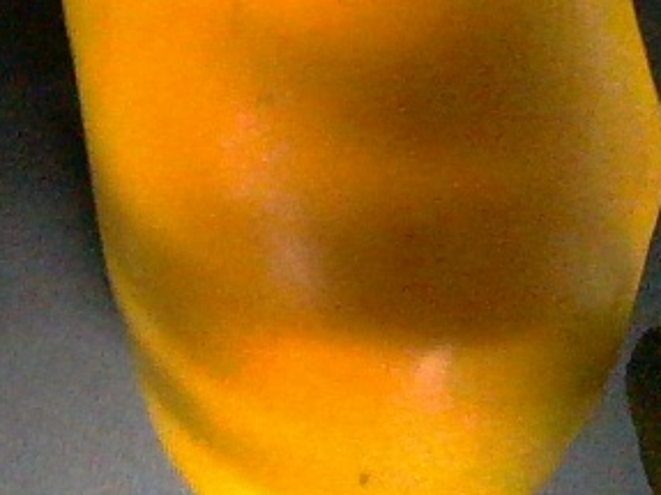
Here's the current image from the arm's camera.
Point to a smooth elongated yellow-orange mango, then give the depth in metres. 360,95, 0.078 m
